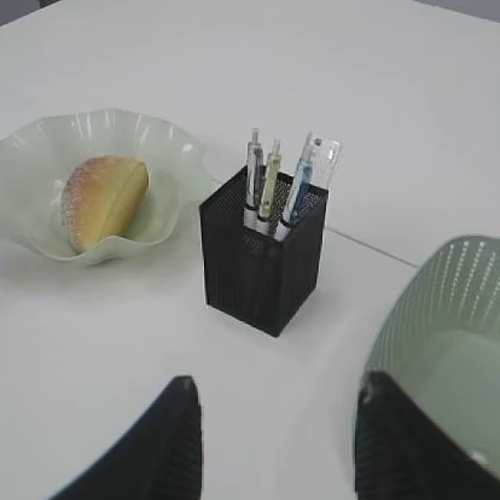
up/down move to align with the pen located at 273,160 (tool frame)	down by 4 centimeters
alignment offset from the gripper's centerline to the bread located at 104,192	left by 14 centimeters and down by 8 centimeters
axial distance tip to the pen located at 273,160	35 centimeters
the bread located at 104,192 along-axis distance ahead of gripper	41 centimeters
